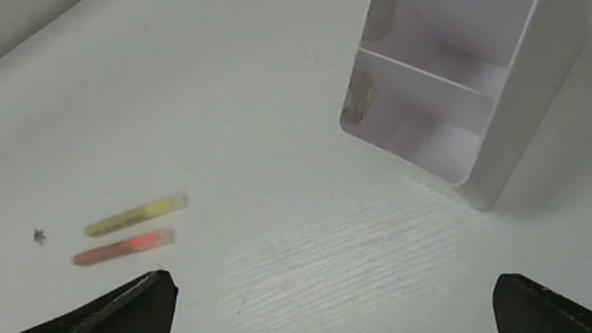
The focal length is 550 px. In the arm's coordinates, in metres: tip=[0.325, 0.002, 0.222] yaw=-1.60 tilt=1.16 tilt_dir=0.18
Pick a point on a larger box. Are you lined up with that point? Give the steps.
Larger box: at (518, 86)
Where the gripper would land, going straight down: (491, 321)
Gap right in the image ~ 0.039 m
Gap up in the image ~ 0.113 m
Image right, in the arm's axes = (cos(yaw), sin(yaw)) = (cos(-1.60), sin(-1.60)) = (-0.029, -1.000)
Image up, in the arm's axes = (-sin(yaw), cos(yaw)) = (1.000, -0.029)
Move = gap right * image right + gap up * image up = 0.039 * (-0.029, -1.000) + 0.113 * (1.000, -0.029) = (0.112, -0.042) m
Goal = tip + move = (0.325, 0.002) + (0.112, -0.042) = (0.437, -0.040) m
Distance to move = sqrt(0.112**2 + (-0.042)**2) = 0.120 m
Lined up (within 0.02 m)? 0.120 >= 0.02, so no
